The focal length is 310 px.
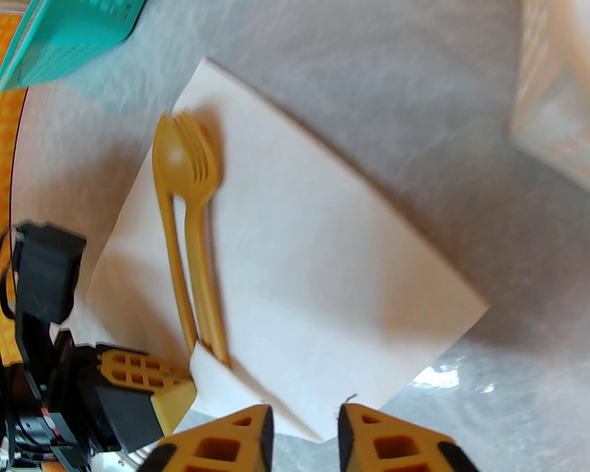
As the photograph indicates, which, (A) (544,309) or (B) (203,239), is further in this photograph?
(B) (203,239)

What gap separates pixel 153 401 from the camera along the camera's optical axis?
0.142 meters

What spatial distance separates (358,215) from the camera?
128mm

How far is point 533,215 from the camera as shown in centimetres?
9.7

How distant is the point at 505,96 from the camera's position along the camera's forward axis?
0.093m

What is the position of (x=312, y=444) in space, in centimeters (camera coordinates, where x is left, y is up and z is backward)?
(-0.8, -11.1, -15.4)

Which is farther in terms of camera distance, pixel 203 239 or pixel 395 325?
pixel 203 239

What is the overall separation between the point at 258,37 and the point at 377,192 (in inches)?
4.22

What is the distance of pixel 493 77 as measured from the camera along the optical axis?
94 millimetres

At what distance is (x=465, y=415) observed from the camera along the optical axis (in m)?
0.117

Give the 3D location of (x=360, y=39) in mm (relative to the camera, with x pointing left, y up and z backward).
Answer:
(-28, 99, -115)

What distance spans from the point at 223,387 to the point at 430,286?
5.05 inches

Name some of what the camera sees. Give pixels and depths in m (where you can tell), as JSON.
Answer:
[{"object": "teal mesh basket", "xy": [69, 42]}, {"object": "paper napkin", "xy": [322, 258], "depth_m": 0.136}]

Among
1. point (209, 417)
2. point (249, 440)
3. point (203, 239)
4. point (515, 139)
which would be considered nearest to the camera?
point (249, 440)

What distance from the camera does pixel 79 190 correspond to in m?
0.221

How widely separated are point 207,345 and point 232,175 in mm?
94

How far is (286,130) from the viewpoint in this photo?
13.5 cm

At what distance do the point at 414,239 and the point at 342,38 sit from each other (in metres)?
0.100
